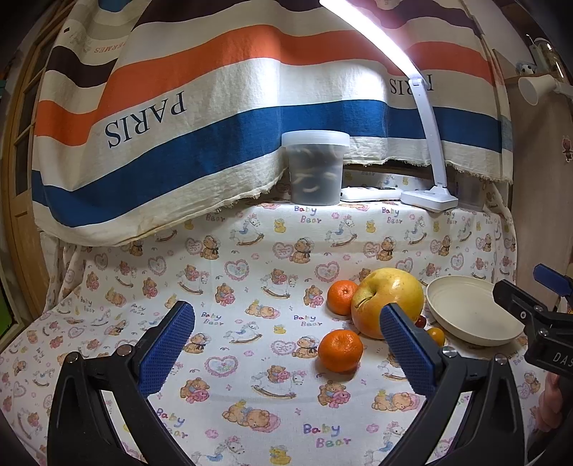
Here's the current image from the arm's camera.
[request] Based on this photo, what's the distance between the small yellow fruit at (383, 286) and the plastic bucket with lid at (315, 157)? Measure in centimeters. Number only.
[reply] 18.8
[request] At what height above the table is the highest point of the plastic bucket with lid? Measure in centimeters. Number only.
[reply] 24.2
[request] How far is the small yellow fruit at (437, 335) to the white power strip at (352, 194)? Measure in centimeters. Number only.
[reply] 24.4
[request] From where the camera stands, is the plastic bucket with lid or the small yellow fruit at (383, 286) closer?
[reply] small yellow fruit
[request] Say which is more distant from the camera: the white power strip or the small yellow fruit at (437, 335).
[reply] white power strip
